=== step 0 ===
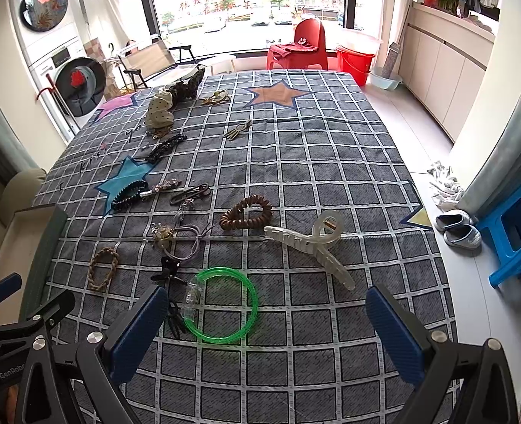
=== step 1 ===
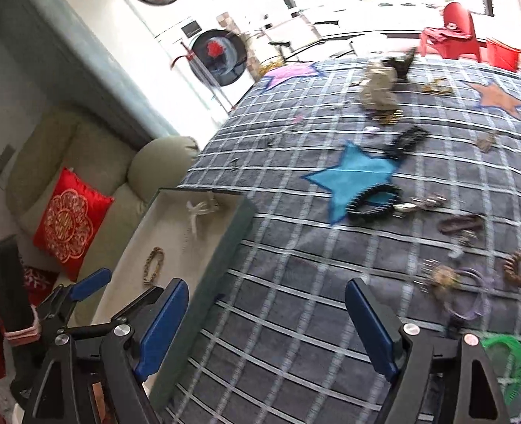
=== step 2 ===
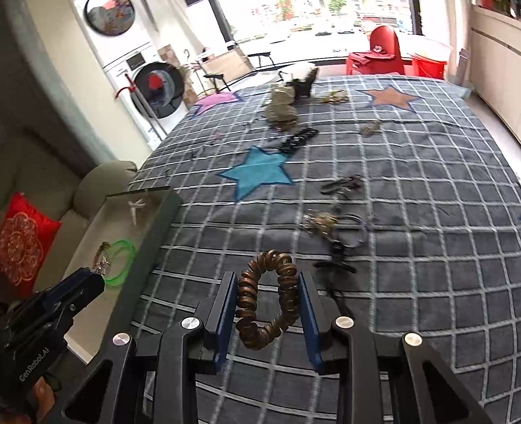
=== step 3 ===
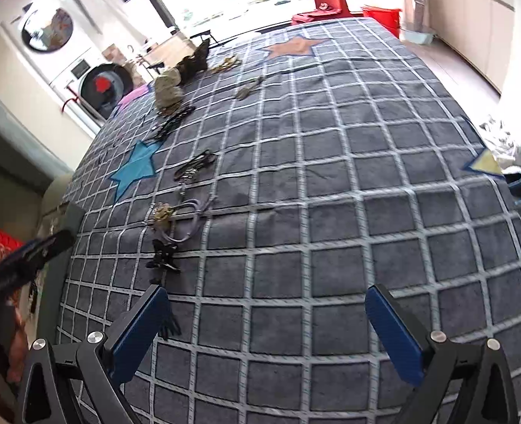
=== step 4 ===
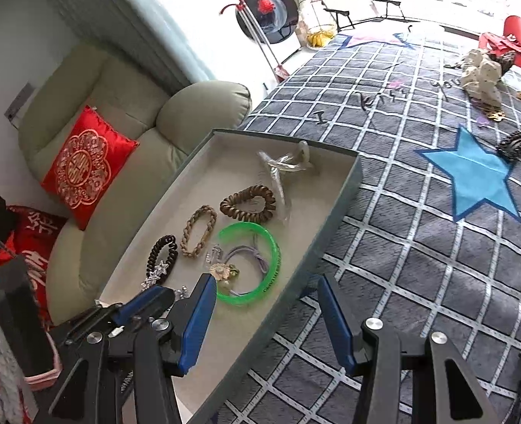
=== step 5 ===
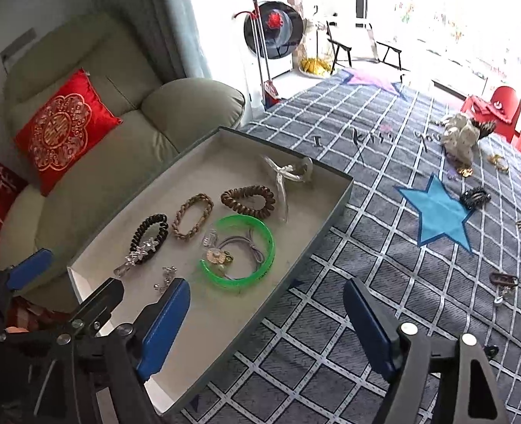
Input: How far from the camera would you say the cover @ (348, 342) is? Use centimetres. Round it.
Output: 17 cm
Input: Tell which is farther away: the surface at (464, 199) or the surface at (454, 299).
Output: the surface at (464, 199)
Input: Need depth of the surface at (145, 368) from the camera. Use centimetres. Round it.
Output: 6 cm
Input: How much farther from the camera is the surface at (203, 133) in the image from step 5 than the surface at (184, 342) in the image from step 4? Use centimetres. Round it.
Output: 48 cm
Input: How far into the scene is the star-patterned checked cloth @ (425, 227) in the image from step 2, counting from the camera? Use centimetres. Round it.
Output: 22 cm
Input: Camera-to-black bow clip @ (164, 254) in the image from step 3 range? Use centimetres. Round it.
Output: 19 cm
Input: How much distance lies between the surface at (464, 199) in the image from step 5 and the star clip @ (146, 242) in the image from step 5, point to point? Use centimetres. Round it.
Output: 41 cm
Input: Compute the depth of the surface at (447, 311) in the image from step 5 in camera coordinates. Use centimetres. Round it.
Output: 16 cm
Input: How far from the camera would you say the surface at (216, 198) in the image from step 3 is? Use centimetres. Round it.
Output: 22 cm
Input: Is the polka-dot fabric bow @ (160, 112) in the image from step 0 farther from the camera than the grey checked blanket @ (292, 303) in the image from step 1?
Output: yes
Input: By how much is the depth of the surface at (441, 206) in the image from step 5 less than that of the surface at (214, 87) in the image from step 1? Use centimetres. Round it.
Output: 96 cm
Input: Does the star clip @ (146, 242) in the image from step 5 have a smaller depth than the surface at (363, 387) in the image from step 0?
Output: no
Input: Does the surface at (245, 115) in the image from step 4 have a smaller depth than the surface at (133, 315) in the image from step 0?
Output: no
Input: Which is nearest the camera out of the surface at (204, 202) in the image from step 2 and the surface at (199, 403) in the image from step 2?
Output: the surface at (199, 403) in the image from step 2
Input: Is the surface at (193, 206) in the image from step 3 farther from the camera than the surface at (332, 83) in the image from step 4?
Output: no
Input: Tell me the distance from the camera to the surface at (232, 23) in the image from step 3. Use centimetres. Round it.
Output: 161 cm
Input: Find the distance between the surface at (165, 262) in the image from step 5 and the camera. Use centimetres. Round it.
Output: 23 cm
